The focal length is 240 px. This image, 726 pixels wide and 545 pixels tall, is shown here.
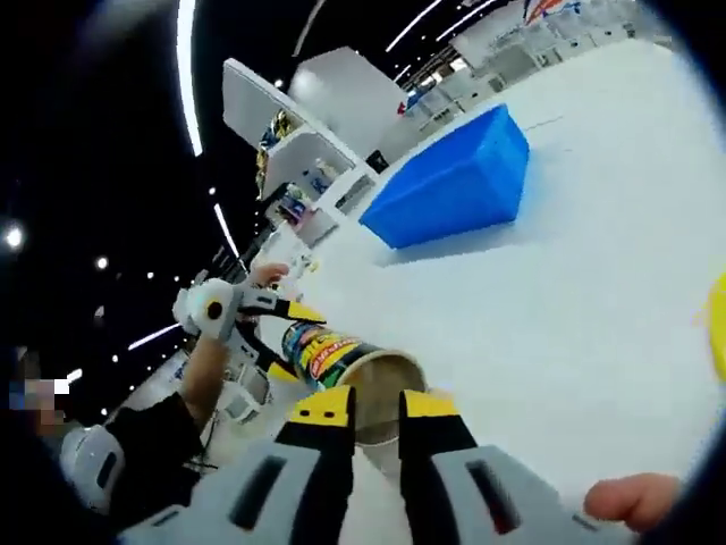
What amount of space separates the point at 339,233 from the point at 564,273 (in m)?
0.95

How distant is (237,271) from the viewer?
6115 millimetres

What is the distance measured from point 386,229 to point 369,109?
2.91 meters

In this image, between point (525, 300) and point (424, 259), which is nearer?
point (525, 300)

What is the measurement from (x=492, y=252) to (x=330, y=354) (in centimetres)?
15.8

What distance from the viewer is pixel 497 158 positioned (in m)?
0.18

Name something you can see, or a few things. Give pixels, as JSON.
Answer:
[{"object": "chip container", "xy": [380, 392]}]

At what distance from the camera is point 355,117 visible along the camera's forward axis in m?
2.49

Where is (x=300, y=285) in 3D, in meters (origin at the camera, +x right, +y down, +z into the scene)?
(-0.305, 0.048, 0.940)

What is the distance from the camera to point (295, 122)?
1.10 meters

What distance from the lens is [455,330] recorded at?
0.563 feet

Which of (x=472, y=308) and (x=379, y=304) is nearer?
(x=472, y=308)

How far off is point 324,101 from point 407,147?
1.25 meters

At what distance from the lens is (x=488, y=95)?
1.59 meters

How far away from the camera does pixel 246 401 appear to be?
1.23 m

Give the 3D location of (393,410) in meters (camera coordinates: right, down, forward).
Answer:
(0.012, 0.092, 0.143)

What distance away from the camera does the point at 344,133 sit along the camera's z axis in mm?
2741

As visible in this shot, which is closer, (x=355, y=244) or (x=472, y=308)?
(x=472, y=308)
